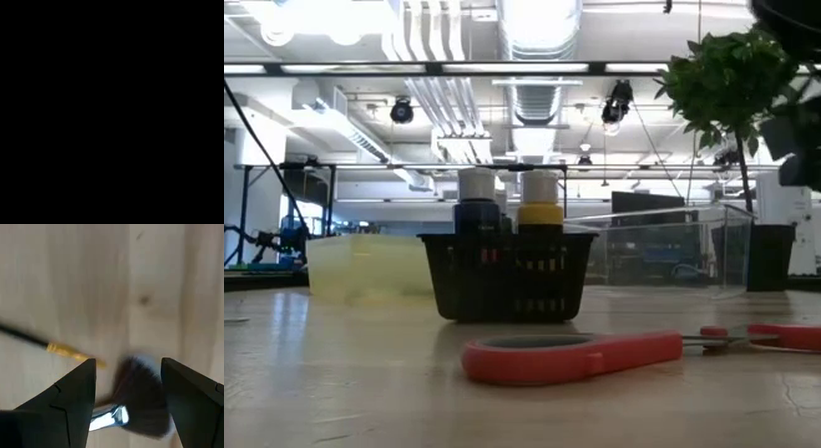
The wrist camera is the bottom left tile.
So how far away from us is the thin dark-handled brush near (10, 332) in this picture? roughly 12.2 cm
Give the horizontal offset in the image from the fingertips to the thin dark-handled brush near (10, 332). left by 7.3 cm
For the hand to aim right at the thin dark-handled brush near (10, 332), up or down according to its camera? up
